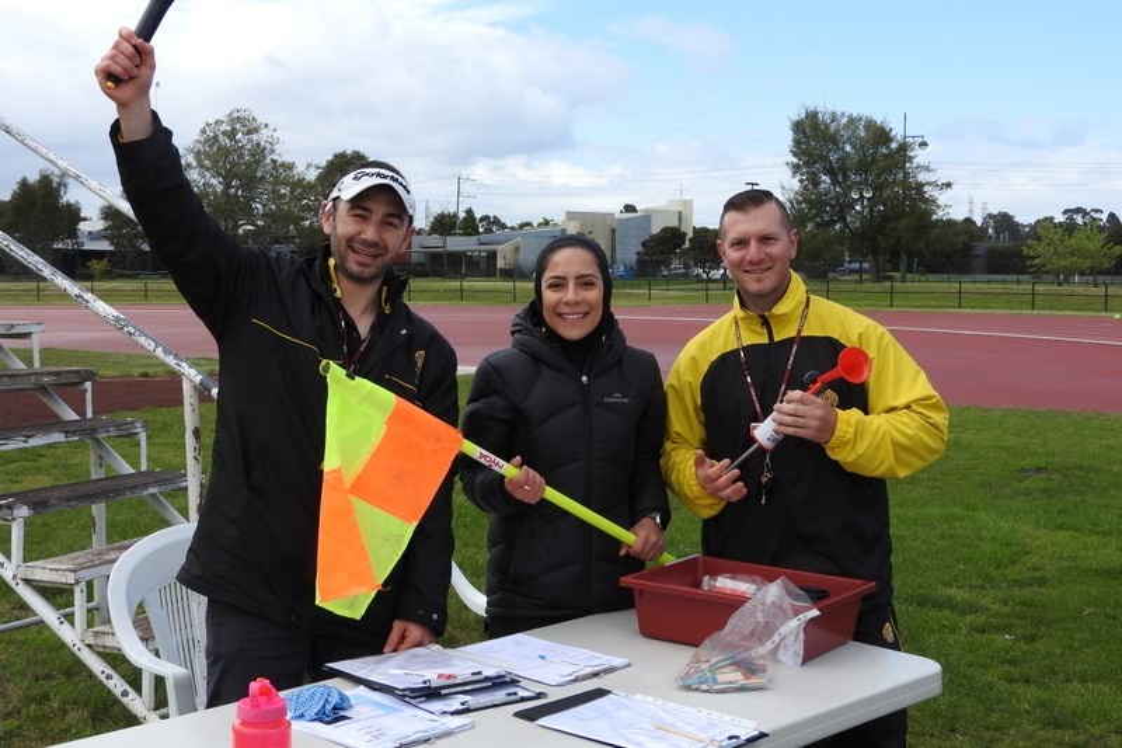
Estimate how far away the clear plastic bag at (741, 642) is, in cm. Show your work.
Opposite edges: (686, 690), (794, 584)
Actual size ≈ 34.9 cm
Size in the image = sqrt((794 - 686)^2 + (690 - 584)^2) = 151 px
Focal length ≈ 1210 px
Depth = focal length * actual size / size in the image = 1210 * 34.9 / 151 = 279.7 cm
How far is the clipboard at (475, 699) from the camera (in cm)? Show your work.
Opposite edges: (404, 700), (545, 693)
Actual size ≈ 30.3 cm
Size in the image = sqrt((545 - 404)^2 + (700 - 693)^2) = 141 px
Depth = focal length * actual size / size in the image = 1210 * 30.3 / 141 = 260.0 cm
